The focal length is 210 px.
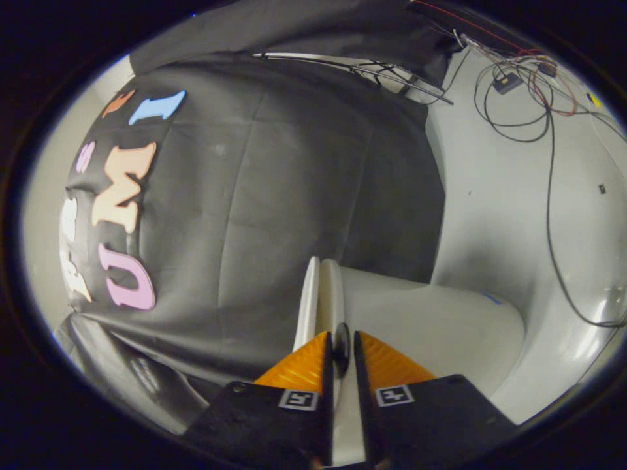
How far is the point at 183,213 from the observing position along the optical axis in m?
0.571

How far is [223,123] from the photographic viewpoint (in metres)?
0.535

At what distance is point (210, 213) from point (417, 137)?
690mm

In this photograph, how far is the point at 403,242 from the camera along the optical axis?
0.569 m

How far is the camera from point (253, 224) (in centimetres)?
56.7

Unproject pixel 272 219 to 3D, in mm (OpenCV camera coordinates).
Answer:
(-112, -50, 566)

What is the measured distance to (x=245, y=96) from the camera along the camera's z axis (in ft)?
1.686

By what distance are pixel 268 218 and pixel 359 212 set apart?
0.815 feet

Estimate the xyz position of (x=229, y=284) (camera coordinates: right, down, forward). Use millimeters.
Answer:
(-254, 164, 576)

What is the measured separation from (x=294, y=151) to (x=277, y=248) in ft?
1.015

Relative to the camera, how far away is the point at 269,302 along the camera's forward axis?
1.914 ft

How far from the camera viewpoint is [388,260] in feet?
1.883

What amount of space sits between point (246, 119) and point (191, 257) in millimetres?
511

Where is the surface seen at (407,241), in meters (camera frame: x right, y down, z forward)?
(0.270, 0.022, 0.568)

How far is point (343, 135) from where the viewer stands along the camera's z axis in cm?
53.5

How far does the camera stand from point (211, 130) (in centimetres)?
54.0

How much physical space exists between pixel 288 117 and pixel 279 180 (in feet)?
0.744

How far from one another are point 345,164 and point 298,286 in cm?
41.2
